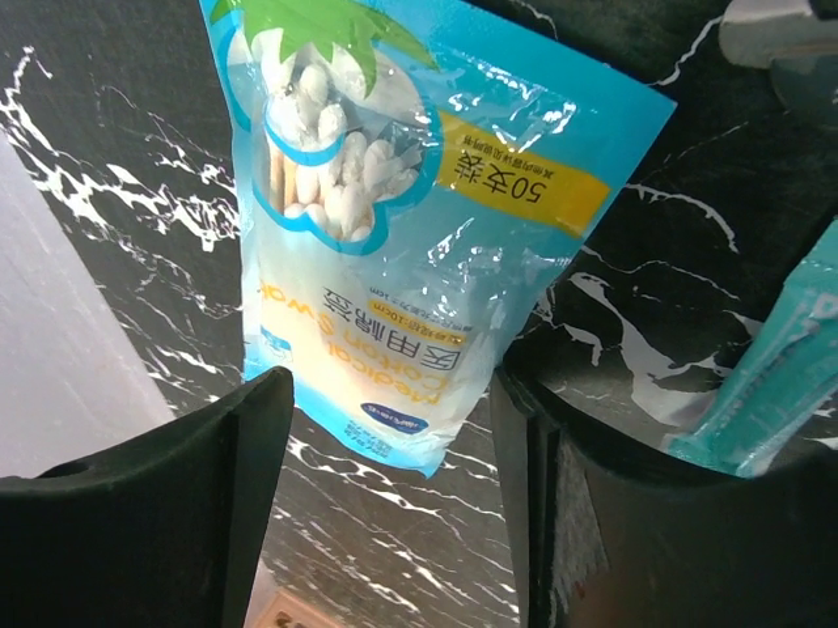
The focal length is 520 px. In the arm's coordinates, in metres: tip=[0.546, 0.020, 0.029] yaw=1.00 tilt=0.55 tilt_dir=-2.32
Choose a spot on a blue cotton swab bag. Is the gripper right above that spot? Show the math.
Blue cotton swab bag: at (406, 223)
Where the gripper would land: (391, 376)
Gap right in the image ≈ 0.006 m
Gap up in the image ≈ 0.056 m
Image right, in the arm's axes = (cos(yaw), sin(yaw)) = (cos(1.00), sin(1.00)) = (0.540, 0.841)
Image up, in the arm's axes = (-sin(yaw), cos(yaw)) = (-0.841, 0.540)
Move = gap right × image right + gap up × image up = 0.006 × (0.540, 0.841) + 0.056 × (-0.841, 0.540) = (-0.044, 0.035) m
New position = tip + move = (0.546, 0.020) + (-0.044, 0.035) = (0.502, 0.055) m
Distance to move = √((-0.044)² + 0.035²) = 0.056 m
Lined up (within 0.02 m)? 0.056 ≥ 0.02, so no
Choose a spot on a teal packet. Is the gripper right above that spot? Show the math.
Teal packet: at (773, 380)
Where the gripper would land: (391, 376)
Gap right in the image ≈ 0.081 m
Gap up in the image ≈ 0.042 m
Image right, in the arm's axes = (cos(yaw), sin(yaw)) = (cos(1.00), sin(1.00)) = (0.540, 0.841)
Image up, in the arm's axes = (-sin(yaw), cos(yaw)) = (-0.841, 0.540)
Move = gap right × image right + gap up × image up = 0.081 × (0.540, 0.841) + 0.042 × (-0.841, 0.540) = (0.008, 0.091) m
New position = tip + move = (0.546, 0.020) + (0.008, 0.091) = (0.554, 0.111) m
Distance to move = √(0.008² + 0.091²) = 0.091 m
Lined up (within 0.02 m)? 0.091 ≥ 0.02, so no
